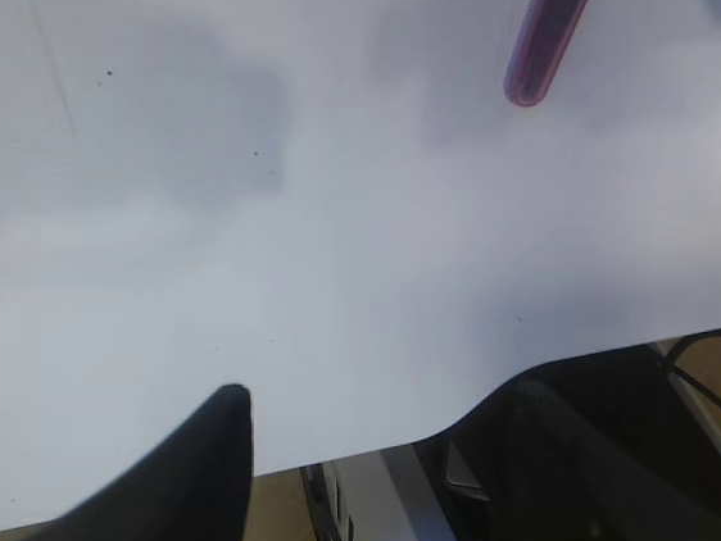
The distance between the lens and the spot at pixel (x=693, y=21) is 9.2 inches.
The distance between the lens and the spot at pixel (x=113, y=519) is 3.0 inches.
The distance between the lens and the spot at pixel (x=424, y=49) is 8.7 inches.
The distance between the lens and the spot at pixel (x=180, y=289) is 9.1 inches.
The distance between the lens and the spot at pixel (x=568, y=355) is 10.5 inches.
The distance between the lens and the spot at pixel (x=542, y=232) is 9.8 inches.
